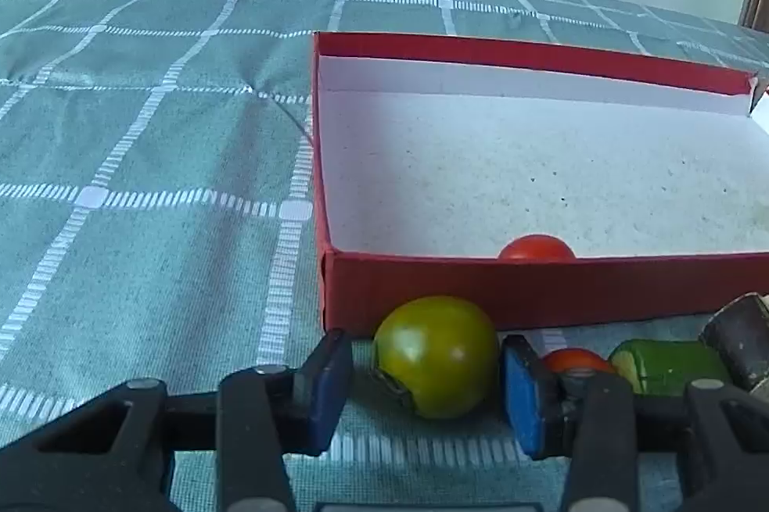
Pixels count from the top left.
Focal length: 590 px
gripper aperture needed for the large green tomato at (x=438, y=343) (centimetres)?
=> It's about 2.8cm across.
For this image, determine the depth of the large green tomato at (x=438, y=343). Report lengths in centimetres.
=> That's 13.8cm.
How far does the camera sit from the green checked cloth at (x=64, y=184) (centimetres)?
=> That's 21.5cm.
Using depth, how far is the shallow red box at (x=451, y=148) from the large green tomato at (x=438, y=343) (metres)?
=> roughly 0.153m
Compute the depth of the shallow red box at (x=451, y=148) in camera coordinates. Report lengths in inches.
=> 10.9in or so.
